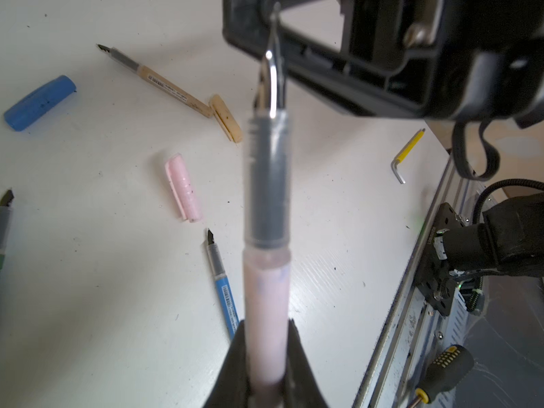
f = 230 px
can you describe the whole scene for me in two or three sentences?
a gripper is holding an uncapped pen with a pale pink body upright over a white table. other uncapped pens and loose caps in blue, pink and tan are scattered on the table. off to the right there's a small yellow-handled tool, a metal rail with black hardware, and a black and yellow screwdriver handle near the bottom.
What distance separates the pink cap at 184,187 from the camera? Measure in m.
approx. 0.211 metres
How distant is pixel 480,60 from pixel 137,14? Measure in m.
approx. 0.332 metres
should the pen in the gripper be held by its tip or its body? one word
body
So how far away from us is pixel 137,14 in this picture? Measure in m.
approx. 0.258 metres
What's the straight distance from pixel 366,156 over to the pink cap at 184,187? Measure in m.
approx. 0.298 metres
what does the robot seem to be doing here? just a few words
sorting or capping pens
